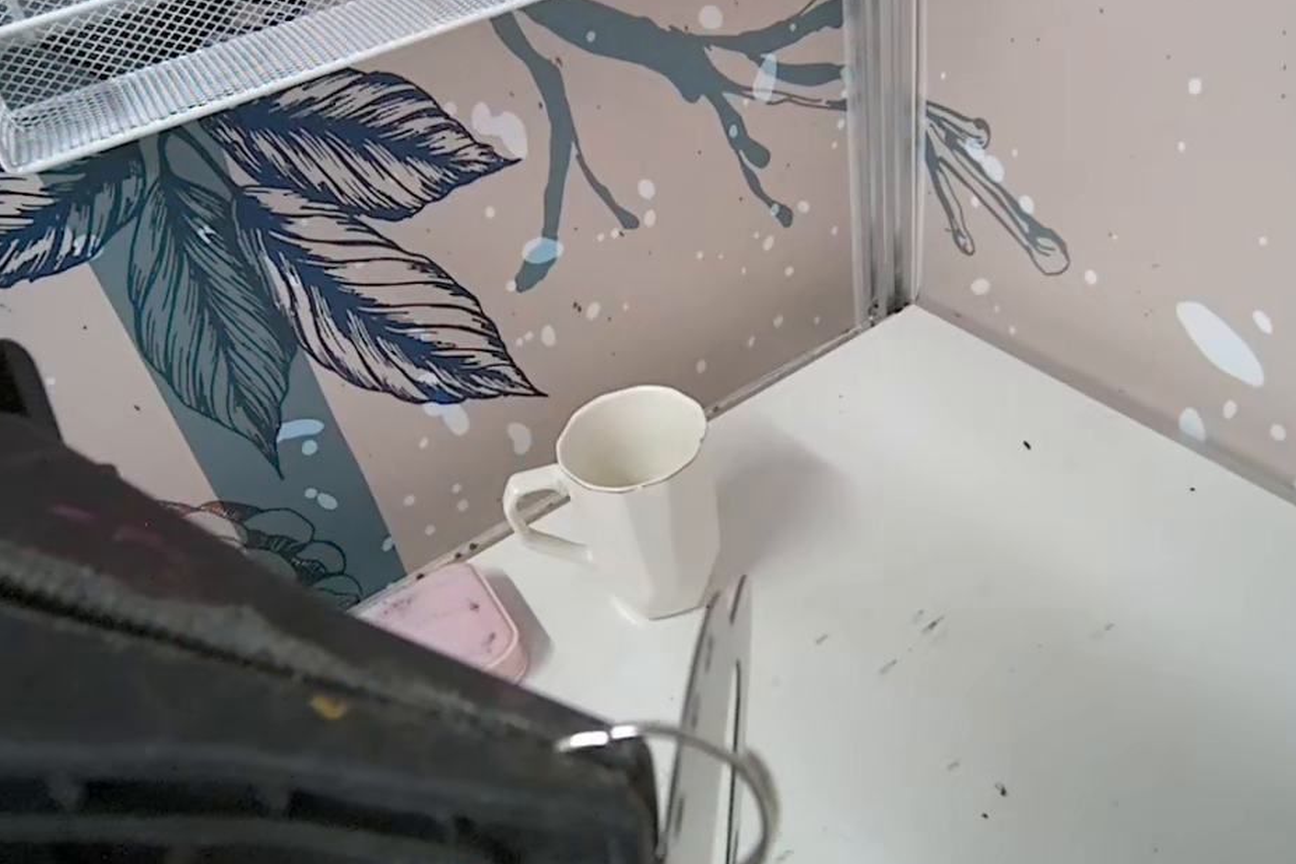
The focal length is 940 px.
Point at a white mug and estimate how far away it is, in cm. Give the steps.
Position in the image: (646, 558)
Endpoints: (590, 565), (692, 400)
Span in the image = sqrt((692 - 590)**2 + (565 - 400)**2) = 194 px
Physical span ~ 10.5 cm
Depth = focal length * physical span / span in the image = 940 * 10.5 / 194 = 50.9 cm
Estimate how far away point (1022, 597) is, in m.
0.53
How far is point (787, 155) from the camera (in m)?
0.72
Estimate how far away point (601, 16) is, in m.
0.60
